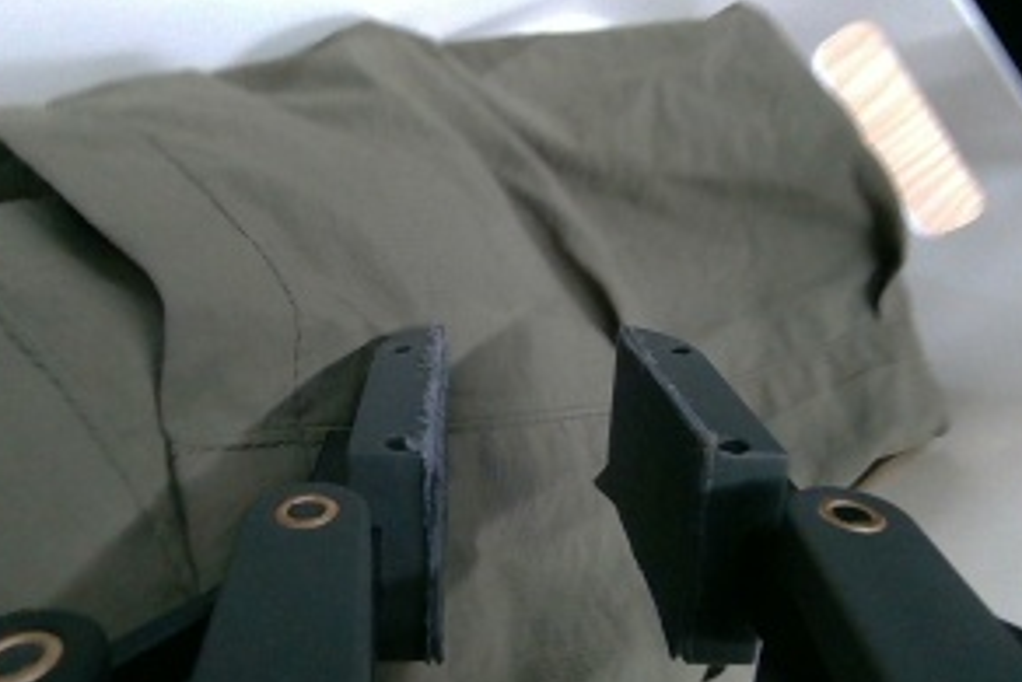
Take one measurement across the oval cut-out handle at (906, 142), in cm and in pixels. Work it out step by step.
Actual size ≈ 7.0 cm
Edges: (837, 30), (958, 227)
Size in the image = √((958 − 837)² + (227 − 30)²) = 231 px
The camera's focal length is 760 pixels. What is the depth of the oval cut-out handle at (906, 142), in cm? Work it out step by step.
Depth = focal length × actual size ÷ size in the image = 760 × 7.0 ÷ 231 = 23.0 cm
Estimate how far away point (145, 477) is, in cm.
6.8
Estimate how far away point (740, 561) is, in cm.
7.4
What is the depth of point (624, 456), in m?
0.100
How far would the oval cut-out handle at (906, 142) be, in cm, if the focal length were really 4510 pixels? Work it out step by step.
Depth = focal length × actual size ÷ size in the image = 4510 × 7.0 ÷ 231 = 136.7 cm
